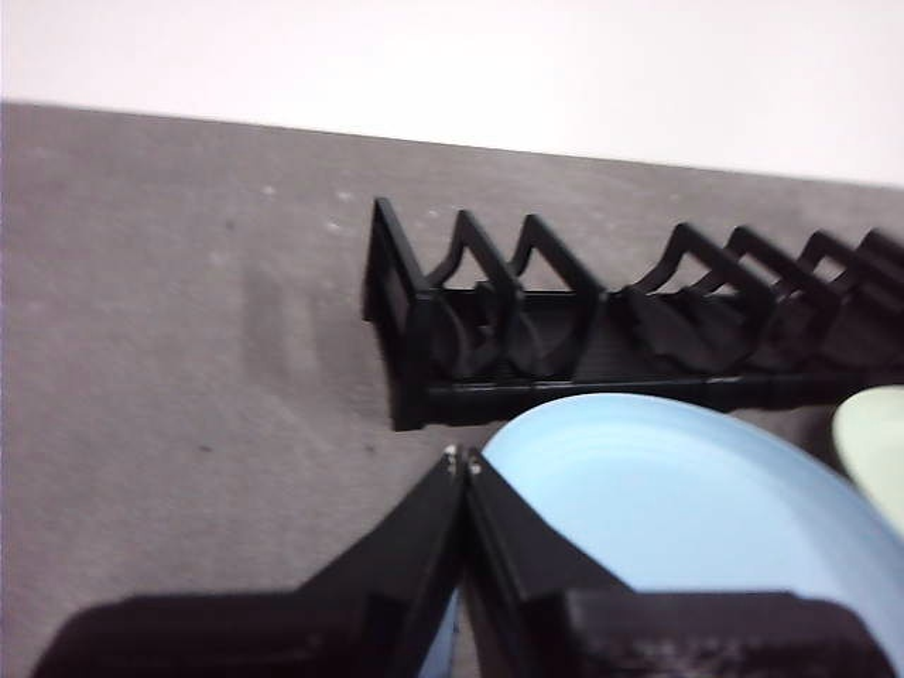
Q1. How far across, left or right, is the blue plate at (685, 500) from the jaws? Roughly is fine.
A1. right by 0.11 meters

Q2. Would you say the end effector should go up or down, in its camera view, to point directly at the blue plate?
A2. down

Q3. How far should the end effector advance along its axis to be level with the blue plate? Roughly is fine.
A3. 0.16 meters

